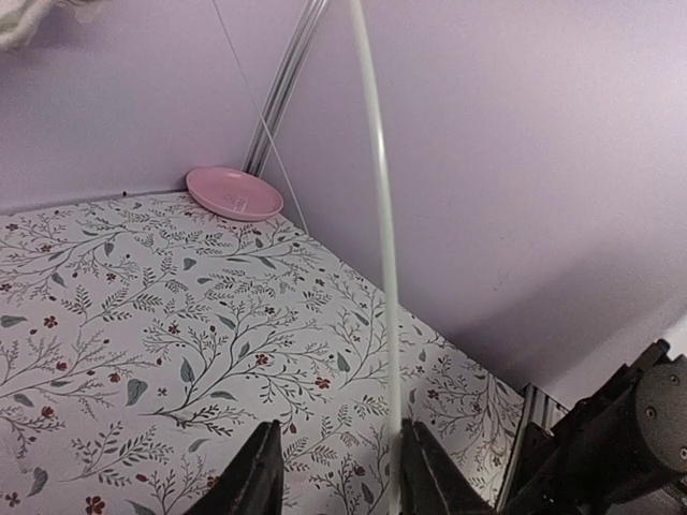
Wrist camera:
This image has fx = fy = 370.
Which is further into the scene, the surface at (508, 38) or the surface at (77, 318)?
=> surface at (508, 38)
Would you say the surface at (450, 17) or the surface at (267, 46) is farther from the camera?
=> surface at (267, 46)
Which object lies further away from the lens, the surface at (268, 317) or the surface at (474, 349)?
=> surface at (474, 349)
Tell me the distance from the camera to the surface at (114, 411). (Unit: cm) A rough figure will do. Just the number.
=> 26
Between the surface at (268, 317) and the surface at (450, 17), what's the distance, in cm? A rough figure will do. Just the number.
=> 57
What's the straight distance from the surface at (114, 411) over to the surface at (508, 38), in cm? A rough figure will do. Just the number.
=> 71
